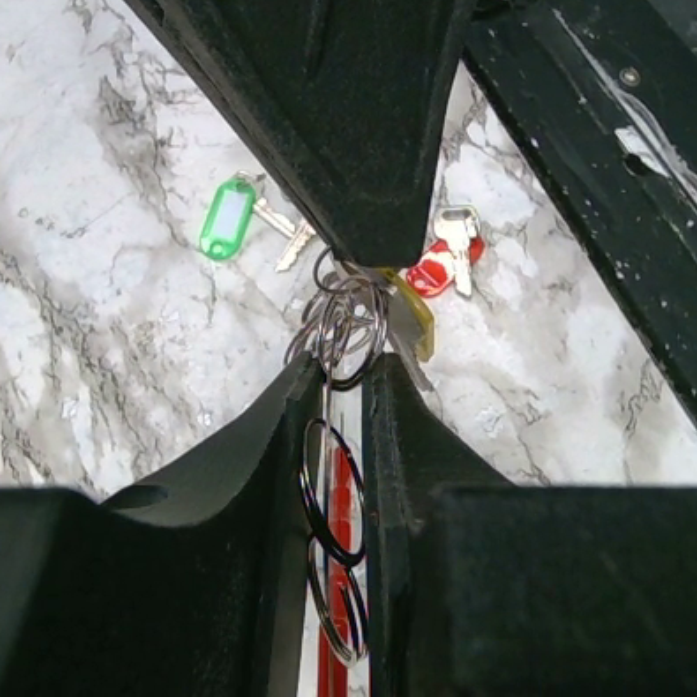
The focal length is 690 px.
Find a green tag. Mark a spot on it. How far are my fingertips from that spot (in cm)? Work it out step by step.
Where the fingertips would meet: at (345, 369), depth ≈ 14.9 cm
Green tag: at (228, 216), depth ≈ 37.9 cm
Ahead = object depth − fingertip depth = 37.9 − 14.9 = 23.0 cm
Right of the fingertips ≈ -7.5 cm
Down from the fingertips ≈ -5.5 cm
Straight-line distance = √(ahead² + right² + down²) = √(23.0² + (-7.5)² + (-5.5)²) = 24.8 cm
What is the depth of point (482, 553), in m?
0.032
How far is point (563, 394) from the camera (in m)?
0.336
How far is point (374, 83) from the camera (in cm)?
10.5
